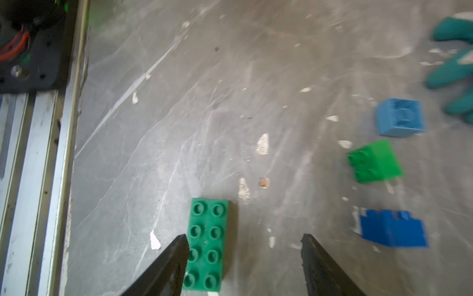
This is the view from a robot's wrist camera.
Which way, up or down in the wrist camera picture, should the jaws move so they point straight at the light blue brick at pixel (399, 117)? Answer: up
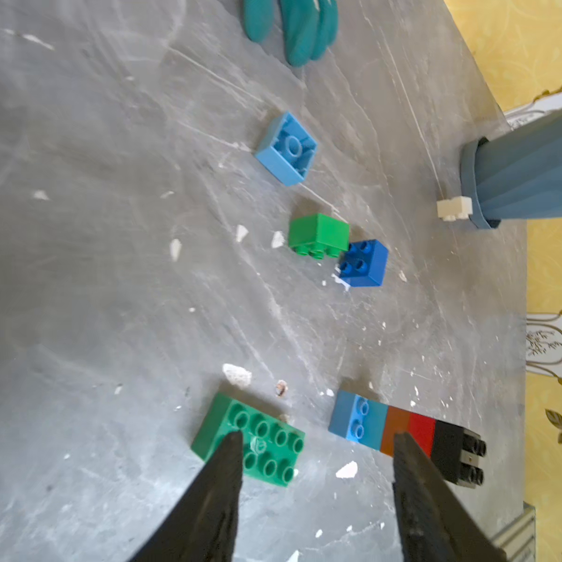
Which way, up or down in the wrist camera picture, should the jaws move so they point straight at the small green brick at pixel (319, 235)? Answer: up
